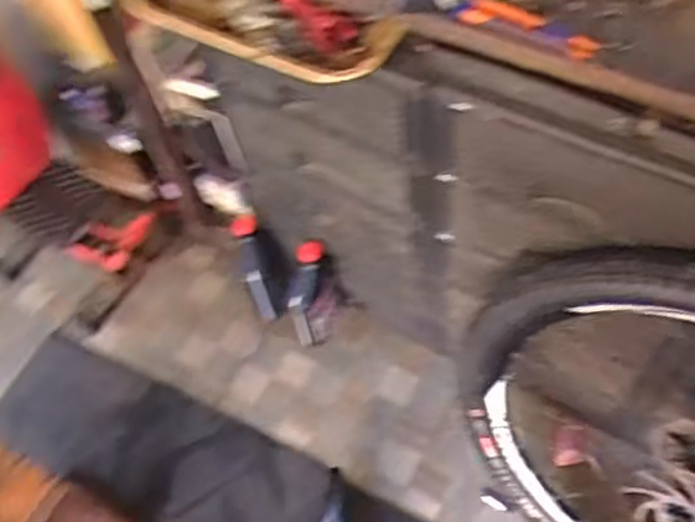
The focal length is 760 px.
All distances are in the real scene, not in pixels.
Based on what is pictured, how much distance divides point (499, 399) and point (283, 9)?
672 mm

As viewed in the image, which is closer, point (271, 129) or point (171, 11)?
point (171, 11)

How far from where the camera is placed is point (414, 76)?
0.87 m

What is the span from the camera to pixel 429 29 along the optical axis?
75.7 centimetres

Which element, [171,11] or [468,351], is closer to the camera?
[171,11]

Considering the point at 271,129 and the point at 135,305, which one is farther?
the point at 135,305

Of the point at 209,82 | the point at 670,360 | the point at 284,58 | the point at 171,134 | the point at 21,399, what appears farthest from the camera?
the point at 21,399

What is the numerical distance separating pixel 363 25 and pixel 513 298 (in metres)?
0.41

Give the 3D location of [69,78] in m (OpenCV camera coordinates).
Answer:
(-0.526, -0.345, 1.424)

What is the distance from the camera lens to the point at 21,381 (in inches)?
61.52

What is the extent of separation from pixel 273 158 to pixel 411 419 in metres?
0.61

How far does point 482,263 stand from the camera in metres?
1.15

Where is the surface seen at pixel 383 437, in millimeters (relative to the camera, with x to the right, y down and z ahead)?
(68, 337, 1478)

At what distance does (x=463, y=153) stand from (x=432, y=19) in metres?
0.23

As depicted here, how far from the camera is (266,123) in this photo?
1.11 meters

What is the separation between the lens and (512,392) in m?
1.43

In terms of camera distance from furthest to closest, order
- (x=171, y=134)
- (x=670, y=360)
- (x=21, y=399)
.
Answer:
(x=21, y=399) > (x=171, y=134) > (x=670, y=360)

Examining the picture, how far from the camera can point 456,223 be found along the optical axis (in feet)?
3.58

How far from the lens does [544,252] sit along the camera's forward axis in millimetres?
1040

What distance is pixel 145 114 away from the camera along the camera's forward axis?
1.37 m

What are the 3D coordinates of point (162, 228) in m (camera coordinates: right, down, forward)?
(-0.402, -0.070, 1.649)

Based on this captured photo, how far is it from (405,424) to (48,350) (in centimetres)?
75.4

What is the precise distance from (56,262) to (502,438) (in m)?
0.96
